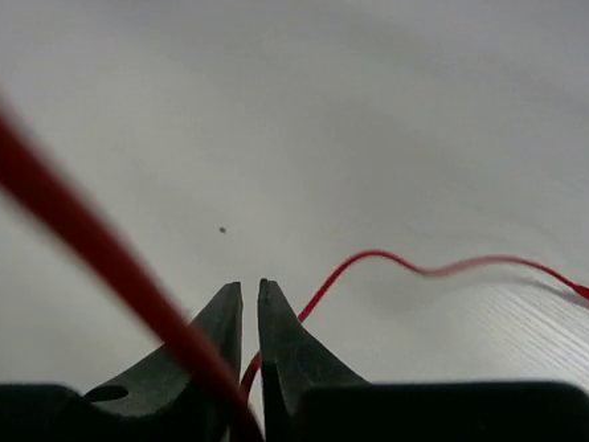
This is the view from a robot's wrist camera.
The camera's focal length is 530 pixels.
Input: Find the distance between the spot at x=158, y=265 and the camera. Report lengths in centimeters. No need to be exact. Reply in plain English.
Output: Seen from the camera, the spot at x=158, y=265 lies at a depth of 37 centimeters.
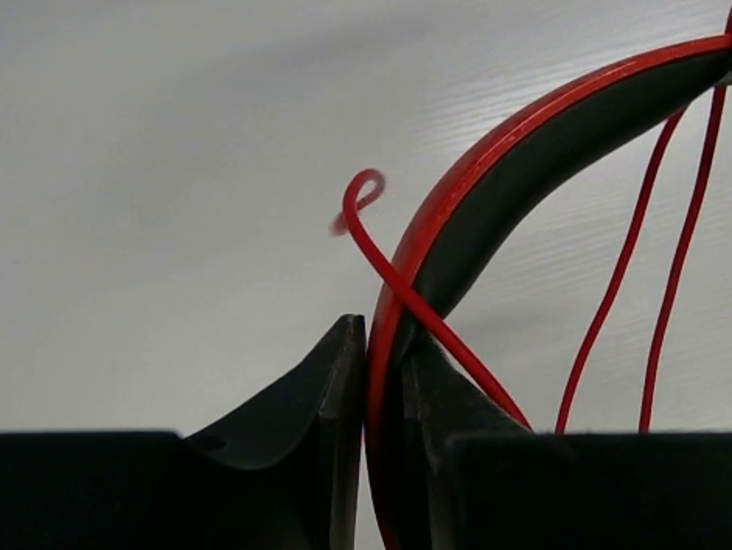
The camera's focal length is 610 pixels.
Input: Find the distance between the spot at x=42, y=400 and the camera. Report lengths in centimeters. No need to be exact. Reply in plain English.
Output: Seen from the camera, the spot at x=42, y=400 lies at a depth of 40 centimeters.
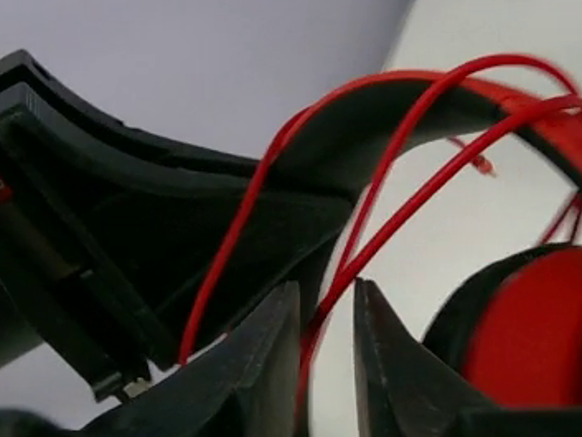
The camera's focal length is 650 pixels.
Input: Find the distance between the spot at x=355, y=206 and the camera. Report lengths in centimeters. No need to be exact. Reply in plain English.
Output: Seen from the camera, the spot at x=355, y=206 lies at a depth of 24 centimeters.
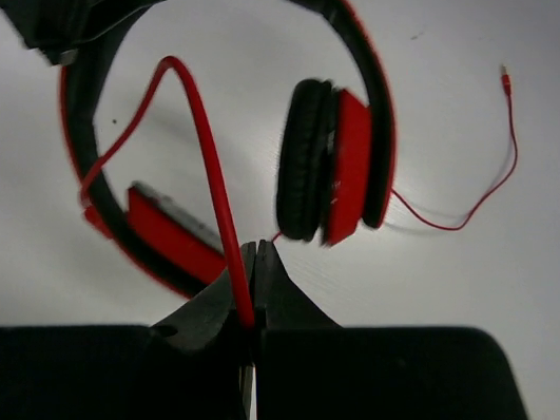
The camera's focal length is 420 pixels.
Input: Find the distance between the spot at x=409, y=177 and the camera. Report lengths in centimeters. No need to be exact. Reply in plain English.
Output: Seen from the camera, the spot at x=409, y=177 lies at a depth of 46 centimeters.
